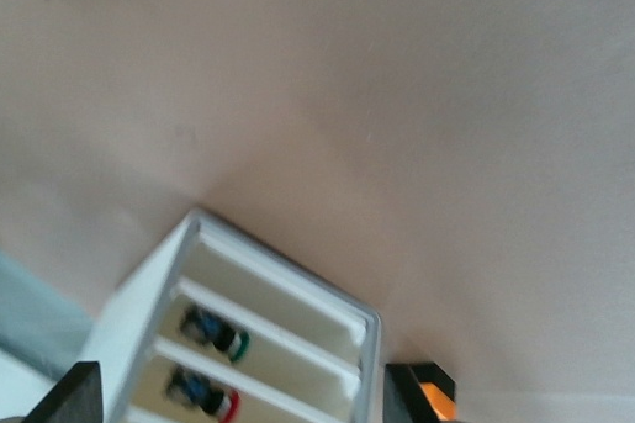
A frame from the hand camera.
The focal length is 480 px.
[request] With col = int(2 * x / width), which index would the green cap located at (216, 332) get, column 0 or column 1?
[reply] column 0
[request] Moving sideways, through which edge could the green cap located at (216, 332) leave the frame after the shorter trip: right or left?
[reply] left
